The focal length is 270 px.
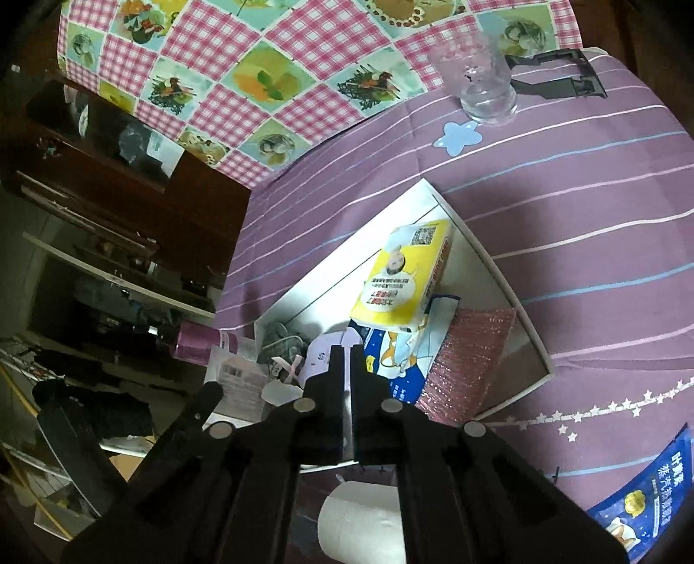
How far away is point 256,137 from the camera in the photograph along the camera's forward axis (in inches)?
17.41

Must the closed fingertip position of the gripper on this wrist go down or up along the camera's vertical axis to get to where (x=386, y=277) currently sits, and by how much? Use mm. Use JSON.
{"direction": "up", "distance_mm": 44}

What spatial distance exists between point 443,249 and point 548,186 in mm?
119

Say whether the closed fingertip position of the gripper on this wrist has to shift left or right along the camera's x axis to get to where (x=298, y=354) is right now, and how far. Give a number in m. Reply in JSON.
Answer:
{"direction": "left", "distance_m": 0.044}

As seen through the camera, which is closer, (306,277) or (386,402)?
(386,402)

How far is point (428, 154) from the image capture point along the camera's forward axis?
278 millimetres

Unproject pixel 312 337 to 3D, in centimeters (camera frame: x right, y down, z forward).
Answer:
(-3.5, 5.9, 30.3)

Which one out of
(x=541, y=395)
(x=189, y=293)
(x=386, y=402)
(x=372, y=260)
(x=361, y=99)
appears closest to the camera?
(x=386, y=402)

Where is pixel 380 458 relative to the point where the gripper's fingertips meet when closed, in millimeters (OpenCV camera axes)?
(10, 14, -63)

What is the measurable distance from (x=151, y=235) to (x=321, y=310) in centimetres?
107.0

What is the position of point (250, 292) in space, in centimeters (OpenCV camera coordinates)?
(-16.7, 1.1, 46.1)

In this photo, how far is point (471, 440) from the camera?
60mm

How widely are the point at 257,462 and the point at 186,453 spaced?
2.1 centimetres

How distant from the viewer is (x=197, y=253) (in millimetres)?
1079

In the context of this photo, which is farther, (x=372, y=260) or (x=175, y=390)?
(x=175, y=390)

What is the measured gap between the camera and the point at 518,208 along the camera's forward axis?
0.609 ft

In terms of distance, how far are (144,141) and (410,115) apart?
2.356ft

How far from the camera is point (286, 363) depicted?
0.800 ft

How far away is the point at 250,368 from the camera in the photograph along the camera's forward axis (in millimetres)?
235

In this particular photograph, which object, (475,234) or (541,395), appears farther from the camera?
(475,234)

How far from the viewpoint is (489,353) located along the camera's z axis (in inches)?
5.02

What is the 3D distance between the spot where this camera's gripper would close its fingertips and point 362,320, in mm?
87

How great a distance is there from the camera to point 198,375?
2.083 m

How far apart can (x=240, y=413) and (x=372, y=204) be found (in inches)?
10.83

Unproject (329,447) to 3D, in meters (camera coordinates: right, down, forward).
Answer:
(-0.004, 0.046, 0.066)

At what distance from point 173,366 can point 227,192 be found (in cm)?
271.1

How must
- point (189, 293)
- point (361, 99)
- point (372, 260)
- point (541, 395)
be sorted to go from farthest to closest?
point (189, 293) > point (361, 99) > point (372, 260) > point (541, 395)
